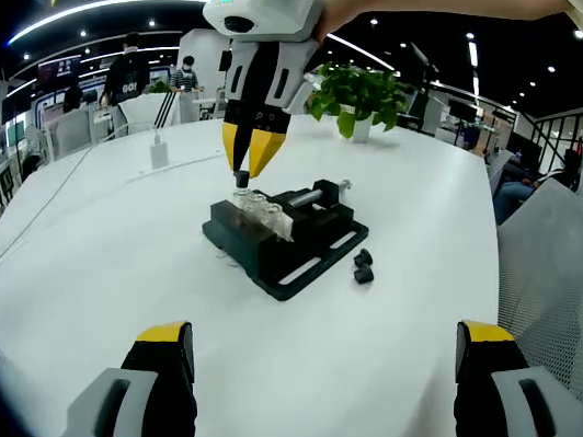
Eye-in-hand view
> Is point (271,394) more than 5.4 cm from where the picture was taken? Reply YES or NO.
YES
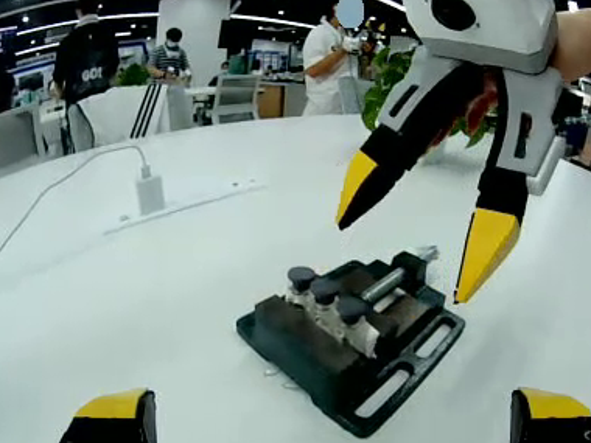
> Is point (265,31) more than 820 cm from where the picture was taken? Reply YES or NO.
NO
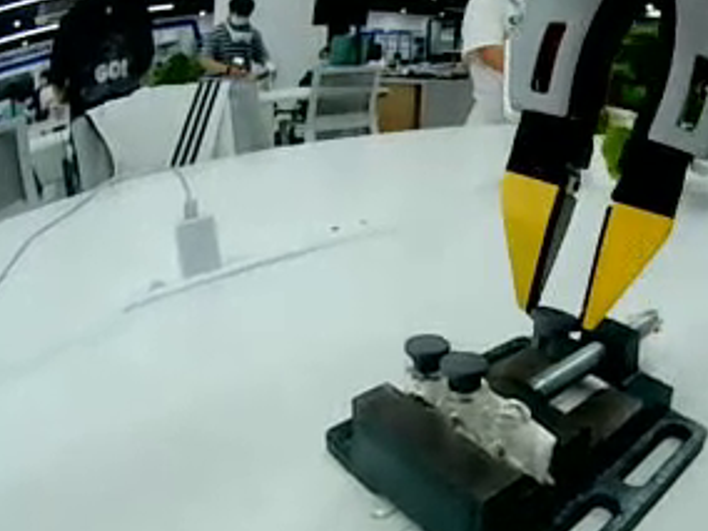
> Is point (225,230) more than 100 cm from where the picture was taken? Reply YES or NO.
NO
